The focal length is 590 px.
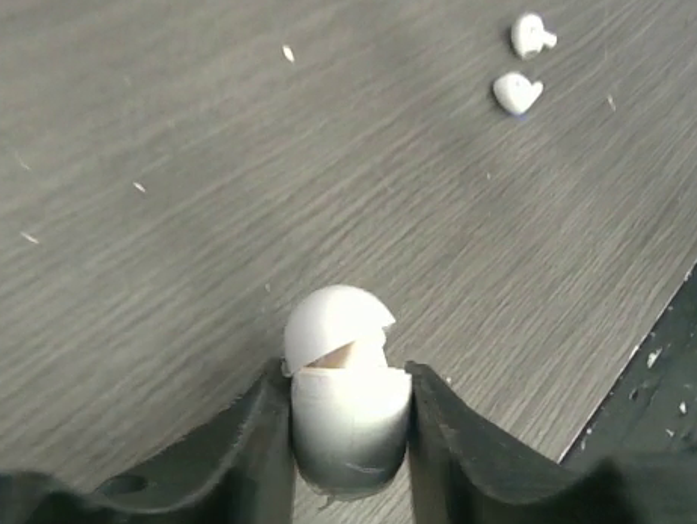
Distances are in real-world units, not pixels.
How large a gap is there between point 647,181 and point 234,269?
234mm

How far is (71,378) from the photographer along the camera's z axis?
15.9 centimetres

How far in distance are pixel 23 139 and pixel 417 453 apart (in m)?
0.14

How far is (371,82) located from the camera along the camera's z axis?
24.1 centimetres

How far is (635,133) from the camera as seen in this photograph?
31.9cm

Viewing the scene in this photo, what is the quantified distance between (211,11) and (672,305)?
249 mm

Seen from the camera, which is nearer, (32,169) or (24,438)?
(24,438)

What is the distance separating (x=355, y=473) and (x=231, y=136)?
5.02 inches

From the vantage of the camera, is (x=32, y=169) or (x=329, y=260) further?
(x=329, y=260)

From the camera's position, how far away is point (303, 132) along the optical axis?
21.8cm

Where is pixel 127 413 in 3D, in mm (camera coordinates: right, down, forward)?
(-61, 42, 163)

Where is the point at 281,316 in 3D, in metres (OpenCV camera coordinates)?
(-0.022, 0.018, 0.193)

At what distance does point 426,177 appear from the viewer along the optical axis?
0.784ft

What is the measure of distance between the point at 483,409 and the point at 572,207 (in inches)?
4.46

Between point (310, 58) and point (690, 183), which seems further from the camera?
point (690, 183)

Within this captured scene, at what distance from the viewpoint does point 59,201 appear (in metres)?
0.17

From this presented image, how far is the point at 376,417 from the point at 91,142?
0.406ft

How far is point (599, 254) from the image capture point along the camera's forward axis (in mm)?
276

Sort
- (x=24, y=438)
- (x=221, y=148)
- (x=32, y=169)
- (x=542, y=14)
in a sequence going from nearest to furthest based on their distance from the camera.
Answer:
(x=24, y=438) → (x=32, y=169) → (x=221, y=148) → (x=542, y=14)

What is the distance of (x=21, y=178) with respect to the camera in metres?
0.17

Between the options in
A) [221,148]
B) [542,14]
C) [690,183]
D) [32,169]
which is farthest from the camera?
[690,183]

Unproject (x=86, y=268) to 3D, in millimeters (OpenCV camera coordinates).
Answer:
(-74, 2, 170)

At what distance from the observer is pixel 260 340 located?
187 mm
